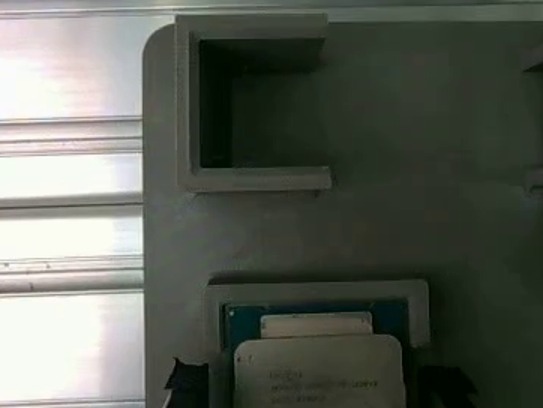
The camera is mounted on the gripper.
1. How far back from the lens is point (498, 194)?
16.6 centimetres
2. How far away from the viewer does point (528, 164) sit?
16.6 centimetres
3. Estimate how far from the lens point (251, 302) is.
15.5 centimetres
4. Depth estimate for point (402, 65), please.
16.5 centimetres
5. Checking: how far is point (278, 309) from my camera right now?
15.5 centimetres
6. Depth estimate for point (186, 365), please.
15.1 centimetres
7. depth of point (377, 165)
16.6 centimetres
